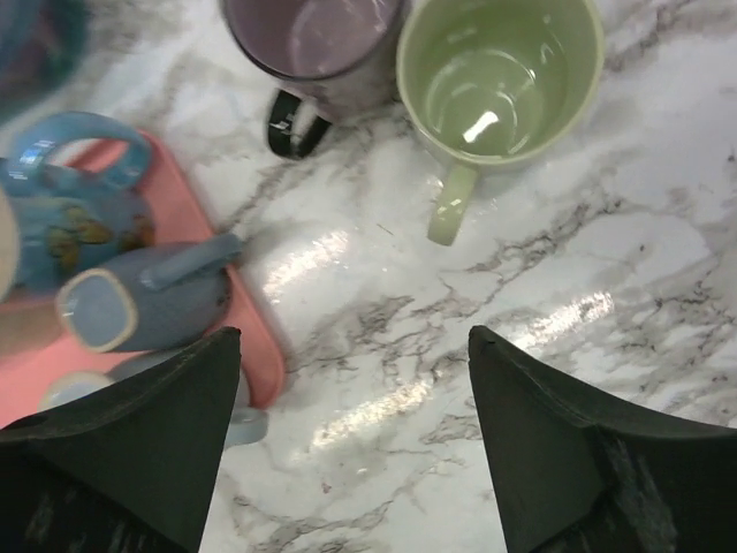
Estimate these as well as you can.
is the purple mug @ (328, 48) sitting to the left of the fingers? Yes
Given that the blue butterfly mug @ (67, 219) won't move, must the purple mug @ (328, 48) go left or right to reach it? Left
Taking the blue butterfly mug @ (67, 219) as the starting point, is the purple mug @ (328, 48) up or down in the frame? Up
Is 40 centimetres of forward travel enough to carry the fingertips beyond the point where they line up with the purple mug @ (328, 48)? Yes
